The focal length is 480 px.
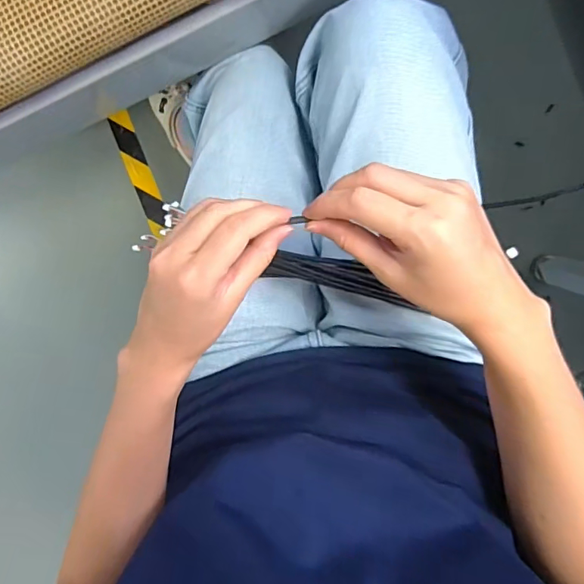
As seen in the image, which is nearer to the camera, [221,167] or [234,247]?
[234,247]

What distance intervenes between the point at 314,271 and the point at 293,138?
0.15m

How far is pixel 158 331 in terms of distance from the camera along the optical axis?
278mm

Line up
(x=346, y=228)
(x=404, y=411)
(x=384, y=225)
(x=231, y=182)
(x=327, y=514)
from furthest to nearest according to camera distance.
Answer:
(x=231, y=182) → (x=404, y=411) → (x=327, y=514) → (x=346, y=228) → (x=384, y=225)

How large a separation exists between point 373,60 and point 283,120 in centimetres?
11.6

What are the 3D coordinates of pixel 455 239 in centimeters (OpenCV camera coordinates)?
(7.8, -2.8, 24.6)

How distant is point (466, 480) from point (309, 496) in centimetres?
11.3

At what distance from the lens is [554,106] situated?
2.978ft

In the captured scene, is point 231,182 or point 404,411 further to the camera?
point 231,182

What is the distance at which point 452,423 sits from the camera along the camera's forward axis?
1.225 feet

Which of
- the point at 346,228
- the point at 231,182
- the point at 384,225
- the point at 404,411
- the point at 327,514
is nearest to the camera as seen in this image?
the point at 384,225

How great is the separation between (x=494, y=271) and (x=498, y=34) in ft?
2.73

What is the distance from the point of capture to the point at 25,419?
1.91 m

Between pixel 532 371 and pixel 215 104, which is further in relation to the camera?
pixel 215 104

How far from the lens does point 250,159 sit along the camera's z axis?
457 millimetres

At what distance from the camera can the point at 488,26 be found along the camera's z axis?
0.89 meters

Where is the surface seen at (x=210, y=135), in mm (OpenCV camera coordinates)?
(-85, -163, 473)

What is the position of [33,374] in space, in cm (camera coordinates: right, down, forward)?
(-105.6, 33.0, 190.5)

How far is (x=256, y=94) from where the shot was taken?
470mm

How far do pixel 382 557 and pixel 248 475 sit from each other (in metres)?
0.09

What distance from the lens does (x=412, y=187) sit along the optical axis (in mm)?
249

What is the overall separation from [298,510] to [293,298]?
7.33 inches

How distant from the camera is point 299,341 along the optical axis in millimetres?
429
